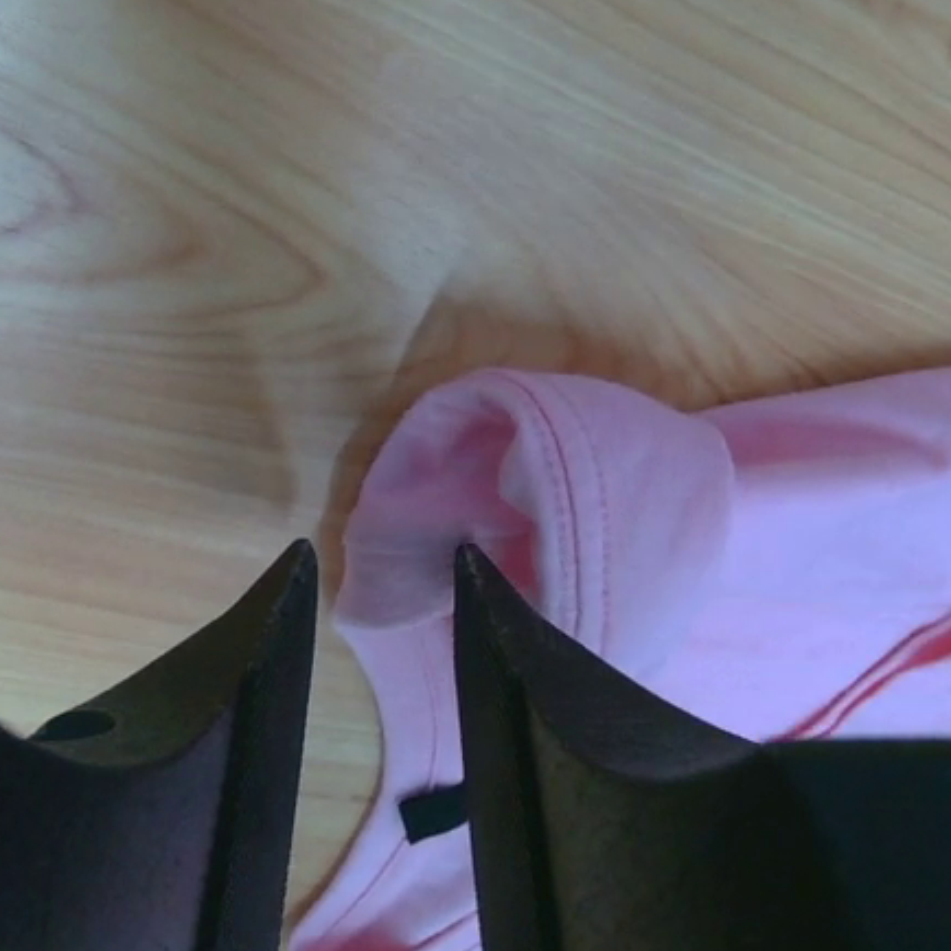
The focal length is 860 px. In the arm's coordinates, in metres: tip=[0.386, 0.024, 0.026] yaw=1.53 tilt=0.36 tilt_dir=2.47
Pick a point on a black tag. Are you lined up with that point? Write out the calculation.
Black tag: at (434, 811)
Where the gripper would land: (377, 550)
Error right in the image ≈ 0.017 m
Error up in the image ≈ -0.096 m
Image right, in the arm's axes = (cos(yaw), sin(yaw)) = (cos(1.53), sin(1.53)) = (0.041, 0.999)
Image up, in the arm's axes = (-sin(yaw), cos(yaw)) = (-0.999, 0.041)
Move = error right · image right + error up · image up = 0.017 · (0.041, 0.999) + (-0.096) · (-0.999, 0.041) = (0.097, 0.013) m
New position = tip + move = (0.386, 0.024) + (0.097, 0.013) = (0.483, 0.037) m
Distance to move = √(0.097² + 0.013²) = 0.098 m
Lined up (within 0.02 m)? 0.098 ≥ 0.02, so no
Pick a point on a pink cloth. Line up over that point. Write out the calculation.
Pink cloth: at (844, 559)
Where the gripper would land: (377, 550)
Error right in the image ≈ 0.094 m
Error up in the image ≈ -0.012 m
Image right, in the arm's axes = (cos(yaw), sin(yaw)) = (cos(1.53), sin(1.53)) = (0.041, 0.999)
Image up, in the arm's axes = (-sin(yaw), cos(yaw)) = (-0.999, 0.041)
Move = error right · image right + error up · image up = 0.094 · (0.041, 0.999) + (-0.012) · (-0.999, 0.041) = (0.016, 0.093) m
New position = tip + move = (0.386, 0.024) + (0.016, 0.093) = (0.402, 0.117) m
Distance to move = √(0.016² + 0.093²) = 0.094 m
Lined up to begin with (within 0.02 m)? 0.094 ≥ 0.02, so no
